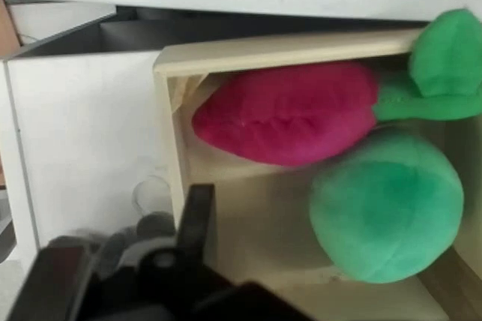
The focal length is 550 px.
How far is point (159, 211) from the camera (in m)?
0.268
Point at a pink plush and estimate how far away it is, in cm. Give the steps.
Position in the image: (287, 114)
Edges: (193, 125), (372, 108)
Size in the image = sqrt((372 - 193)**2 + (125 - 108)**2) = 180 px
Actual size ~ 7.3 cm
Distance = focal length * actual size / size in the image = 550 * 7.3 / 180 = 22.3 cm
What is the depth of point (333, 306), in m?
0.266
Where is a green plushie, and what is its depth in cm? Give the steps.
Position in the image: (387, 196)
Edges: (327, 254), (449, 162)
Size in the image = sqrt((449 - 327)**2 + (254 - 162)**2) = 153 px
Actual size ~ 6.3 cm
Distance = focal length * actual size / size in the image = 550 * 6.3 / 153 = 22.6 cm
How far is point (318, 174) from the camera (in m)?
0.238
